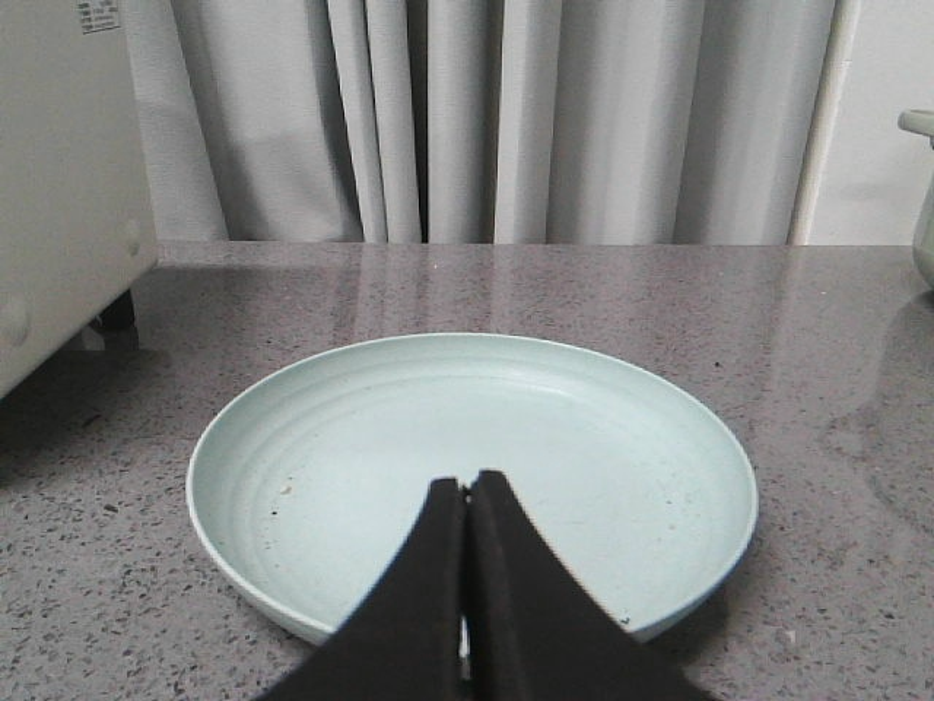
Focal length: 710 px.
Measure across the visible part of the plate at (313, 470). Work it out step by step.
Real span ≈ 19.2 cm
Edges: (187, 491), (755, 483)
Span in pixels = sqrt((755 - 187)^2 + (491 - 483)^2) = 568 px
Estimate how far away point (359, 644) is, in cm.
6.9
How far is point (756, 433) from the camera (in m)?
0.34
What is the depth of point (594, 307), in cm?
48.1
